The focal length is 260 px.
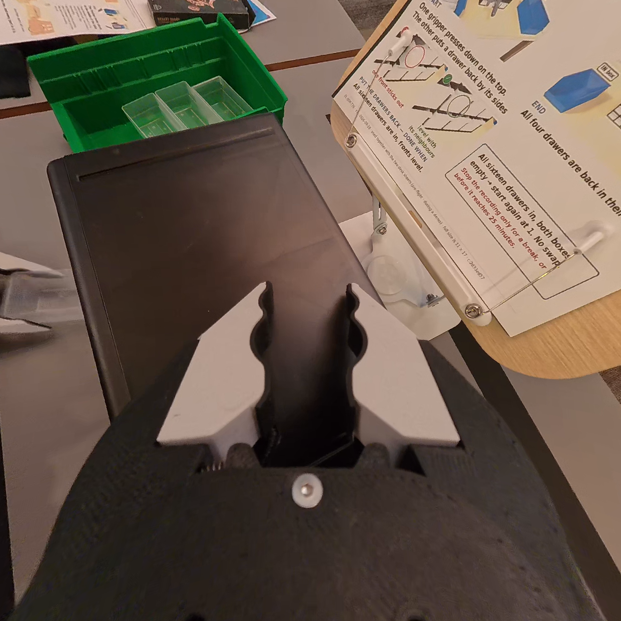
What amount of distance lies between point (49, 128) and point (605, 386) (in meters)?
0.97

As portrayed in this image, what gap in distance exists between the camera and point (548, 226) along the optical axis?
189 millimetres

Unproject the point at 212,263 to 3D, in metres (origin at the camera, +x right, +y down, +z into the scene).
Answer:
(-0.059, -0.028, 0.157)

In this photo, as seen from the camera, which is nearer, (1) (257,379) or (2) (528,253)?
(1) (257,379)

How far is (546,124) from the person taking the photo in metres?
0.18

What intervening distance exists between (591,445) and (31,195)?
885 mm

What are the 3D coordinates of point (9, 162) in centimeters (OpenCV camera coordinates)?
(-47.5, -23.4, 41.2)

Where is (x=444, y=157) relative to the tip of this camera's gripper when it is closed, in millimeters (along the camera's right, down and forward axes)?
(113, -115, 68)

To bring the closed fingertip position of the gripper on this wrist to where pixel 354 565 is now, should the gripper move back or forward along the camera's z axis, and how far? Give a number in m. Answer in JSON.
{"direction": "back", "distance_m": 0.112}

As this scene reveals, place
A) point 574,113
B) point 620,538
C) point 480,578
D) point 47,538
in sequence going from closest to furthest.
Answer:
point 480,578 → point 574,113 → point 47,538 → point 620,538

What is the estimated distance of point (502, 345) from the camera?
21.2 centimetres

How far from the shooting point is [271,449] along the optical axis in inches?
5.15

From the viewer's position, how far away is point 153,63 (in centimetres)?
41.1

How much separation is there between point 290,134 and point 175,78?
20.7 cm

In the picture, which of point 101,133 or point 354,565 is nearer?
point 354,565

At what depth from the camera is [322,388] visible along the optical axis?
0.14m

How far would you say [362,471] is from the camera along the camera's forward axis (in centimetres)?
5.3

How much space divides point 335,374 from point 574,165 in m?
0.22

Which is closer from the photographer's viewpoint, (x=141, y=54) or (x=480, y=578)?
(x=480, y=578)

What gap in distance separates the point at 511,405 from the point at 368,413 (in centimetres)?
40.9

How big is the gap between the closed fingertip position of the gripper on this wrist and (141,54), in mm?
518

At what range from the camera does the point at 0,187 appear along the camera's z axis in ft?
1.30

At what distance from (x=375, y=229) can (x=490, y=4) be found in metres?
0.23

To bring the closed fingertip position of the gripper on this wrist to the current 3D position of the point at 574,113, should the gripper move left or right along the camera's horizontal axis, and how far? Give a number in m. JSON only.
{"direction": "right", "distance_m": 0.178}

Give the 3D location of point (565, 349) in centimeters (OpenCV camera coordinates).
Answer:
(18.7, 2.9, 19.1)

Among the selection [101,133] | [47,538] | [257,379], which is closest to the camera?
[257,379]

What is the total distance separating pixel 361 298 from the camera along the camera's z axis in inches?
4.63
